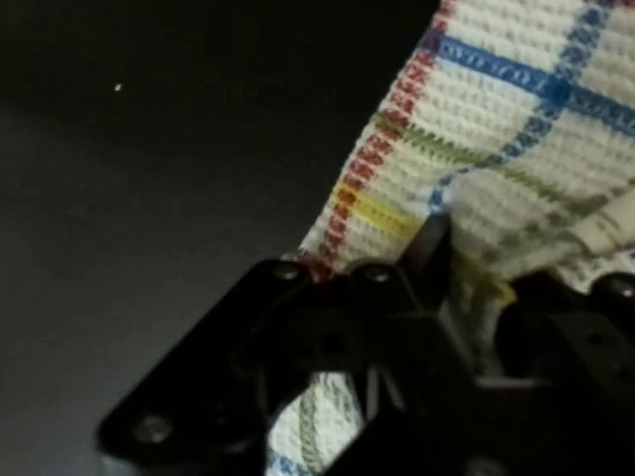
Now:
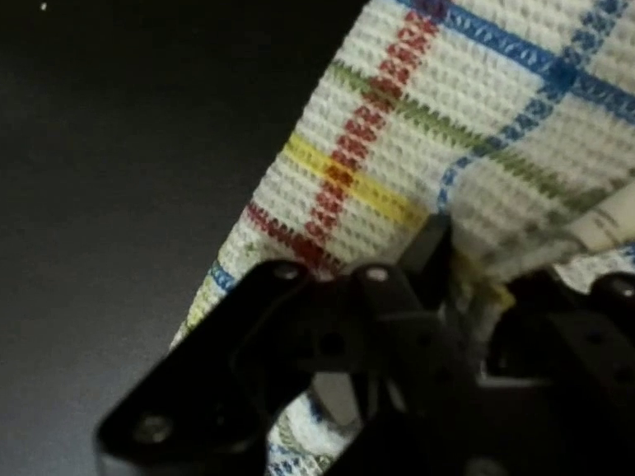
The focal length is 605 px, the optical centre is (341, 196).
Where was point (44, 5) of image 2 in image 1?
[118, 86]
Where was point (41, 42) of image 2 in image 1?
[115, 120]
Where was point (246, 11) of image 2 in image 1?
[318, 93]
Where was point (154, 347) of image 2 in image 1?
hidden
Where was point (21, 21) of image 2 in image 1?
[96, 100]
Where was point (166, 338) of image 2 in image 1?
hidden
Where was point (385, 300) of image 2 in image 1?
on the gripper
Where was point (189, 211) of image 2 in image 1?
hidden
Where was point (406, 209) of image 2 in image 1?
moved
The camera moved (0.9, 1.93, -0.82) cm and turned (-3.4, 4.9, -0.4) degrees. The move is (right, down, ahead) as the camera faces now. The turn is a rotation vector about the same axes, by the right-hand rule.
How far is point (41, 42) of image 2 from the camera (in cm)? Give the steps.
Match in image 1: (115, 120)
Lens distortion: small
Without the rotation = (115, 120) rotated by (3.4, -4.9, 0.4) degrees = (52, 78)
Disparity in y = 78 - 42 = 36 px
Pixels from centre = 78 - 196 = -118 px
Depth = (focal length × move down - pixels from centre × move ahead) / disparity = (605 × 1.93 - (-118) × (-0.82)) / 36 = (1167.65 - 96.76) / 36 = 1070.89 / 36 = 29.7 cm
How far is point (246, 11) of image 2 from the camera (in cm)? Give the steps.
Match in image 1: (318, 93)
Lens distortion: small
Without the rotation = (318, 93) rotated by (3.4, -4.9, 0.4) degrees = (266, 54)
Disparity in y = 54 - 11 = 43 px
Pixels from centre = 54 - 196 = -142 px
Depth = (focal length × move down - pixels from centre × move ahead) / disparity = (605 × 1.93 - (-142) × (-0.82)) / 43 = (1167.65 - 116.44) / 43 = 1051.21 / 43 = 24.4 cm
